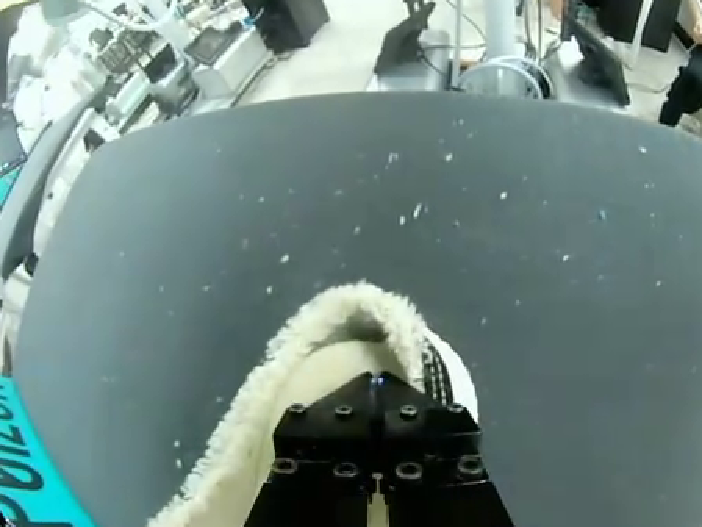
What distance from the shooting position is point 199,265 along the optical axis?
0.192 metres

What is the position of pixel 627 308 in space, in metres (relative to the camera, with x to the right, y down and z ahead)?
(0.124, 0.021, 0.110)

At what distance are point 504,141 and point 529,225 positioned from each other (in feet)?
0.183

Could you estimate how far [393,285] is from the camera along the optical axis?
0.490 ft

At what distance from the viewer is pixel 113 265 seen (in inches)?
9.00

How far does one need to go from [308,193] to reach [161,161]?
18.1 centimetres

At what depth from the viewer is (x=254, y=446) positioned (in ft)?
0.274

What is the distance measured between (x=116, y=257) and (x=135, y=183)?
81 millimetres

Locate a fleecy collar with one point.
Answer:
[336,321]

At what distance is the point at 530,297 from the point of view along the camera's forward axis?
0.128 meters

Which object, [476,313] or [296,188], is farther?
[296,188]

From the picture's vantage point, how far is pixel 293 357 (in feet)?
0.325

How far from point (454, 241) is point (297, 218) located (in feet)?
0.281

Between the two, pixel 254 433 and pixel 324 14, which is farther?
pixel 324 14

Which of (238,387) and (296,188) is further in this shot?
(296,188)

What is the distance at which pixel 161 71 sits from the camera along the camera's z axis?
161.6cm

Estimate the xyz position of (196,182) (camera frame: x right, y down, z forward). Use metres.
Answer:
(-0.119, -0.061, 0.228)

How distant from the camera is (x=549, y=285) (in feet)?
0.416
